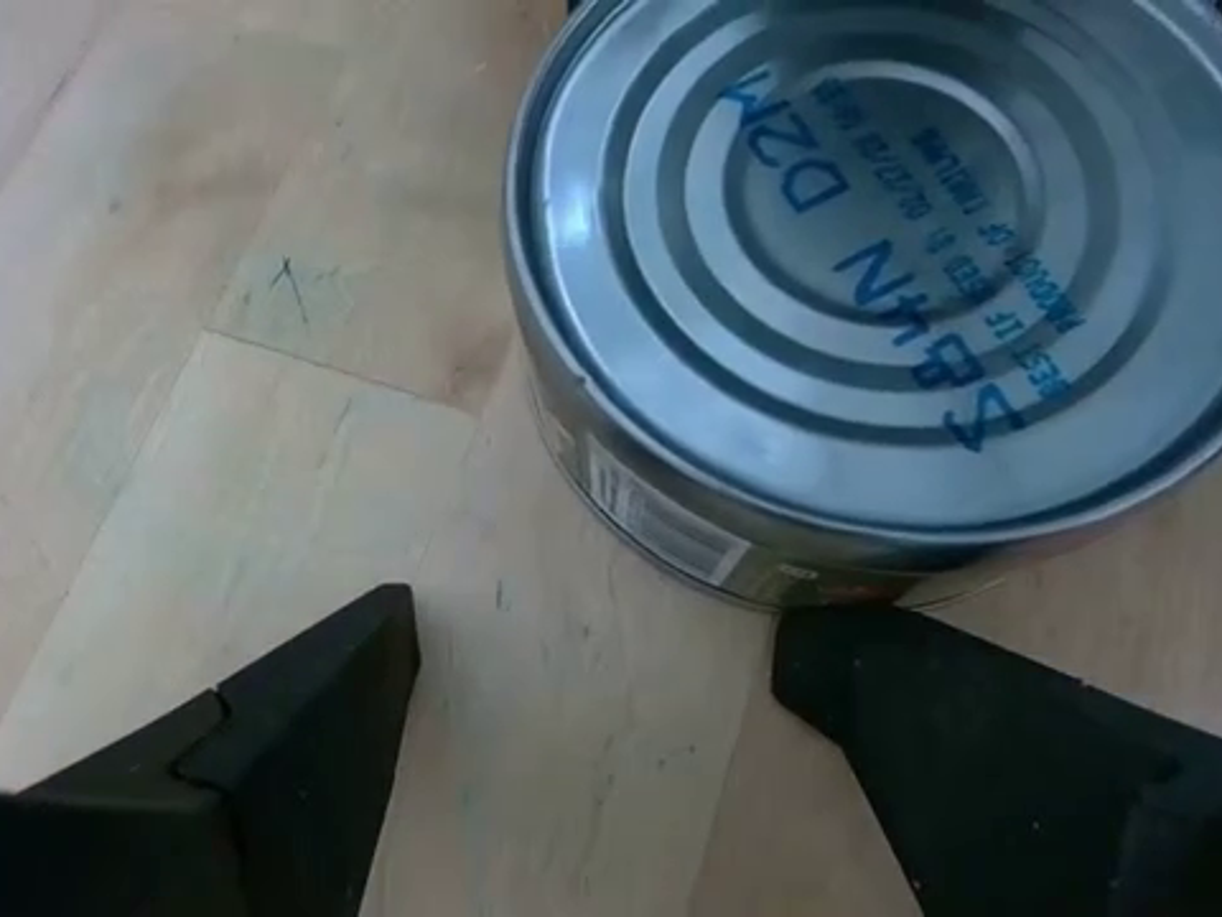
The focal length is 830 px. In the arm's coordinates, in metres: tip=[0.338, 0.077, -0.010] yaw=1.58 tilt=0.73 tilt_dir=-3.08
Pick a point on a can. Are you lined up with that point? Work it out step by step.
Can: at (894, 281)
Where the gripper would land, going straight down: (620, 610)
Gap right in the image ≈ 0.024 m
Gap up in the image ≈ 0.021 m
Image right, in the arm's axes = (cos(yaw), sin(yaw)) = (cos(1.58), sin(1.58)) = (-0.009, 1.000)
Image up, in the arm's axes = (-sin(yaw), cos(yaw)) = (-1.000, -0.009)
Move = gap right × image right + gap up × image up = 0.024 × (-0.009, 1.000) + 0.021 × (-1.000, -0.009) = (-0.021, 0.024) m
Target = tip + move = (0.338, 0.077) + (-0.021, 0.024) = (0.317, 0.101) m
Distance to move = √((-0.021)² + 0.024²) = 0.032 m
Lined up (within 0.02 m)? 0.032 ≥ 0.02, so no
